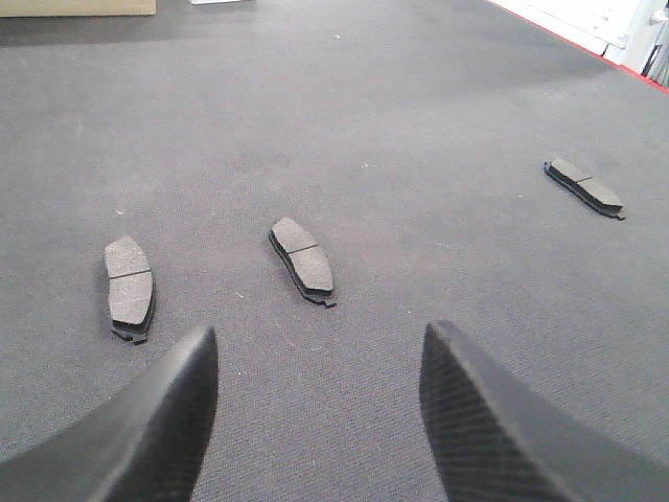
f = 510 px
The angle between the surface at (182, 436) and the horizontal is 84°.
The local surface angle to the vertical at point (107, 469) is 56°.
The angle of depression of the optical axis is 42°.
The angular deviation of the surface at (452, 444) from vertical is 1°.
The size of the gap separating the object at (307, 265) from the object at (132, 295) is 11 cm.
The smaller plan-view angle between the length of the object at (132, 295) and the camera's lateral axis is 68°.
